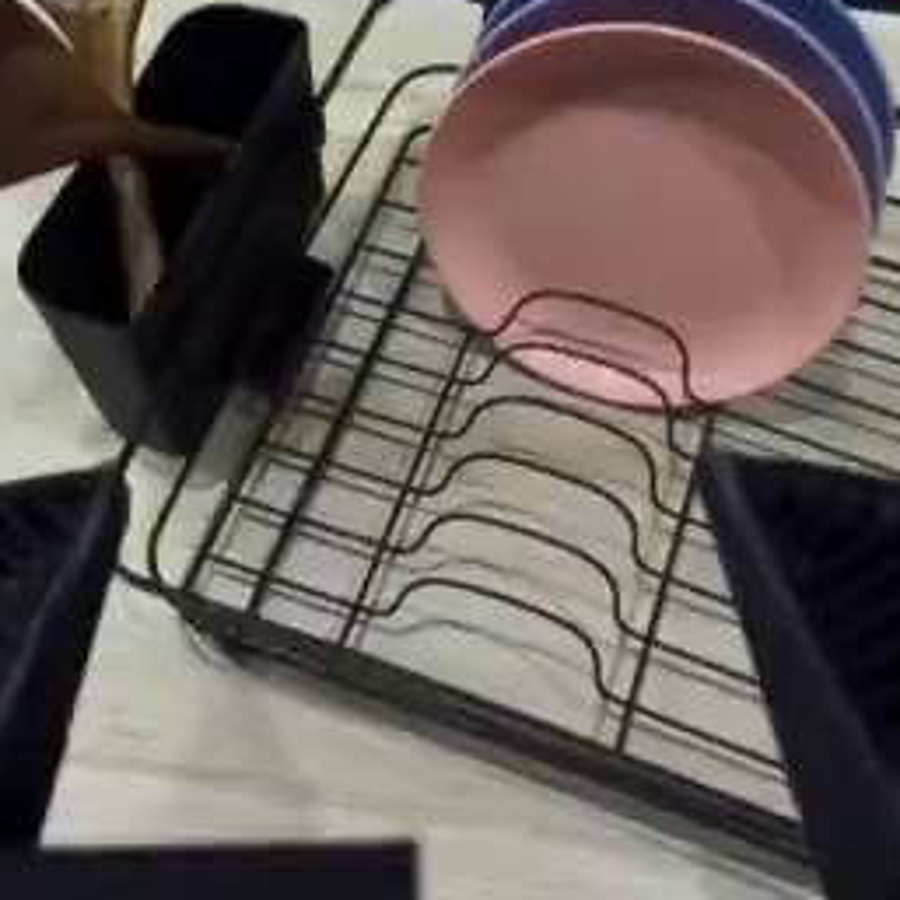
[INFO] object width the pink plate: 17 cm
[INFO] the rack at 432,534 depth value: 52 cm
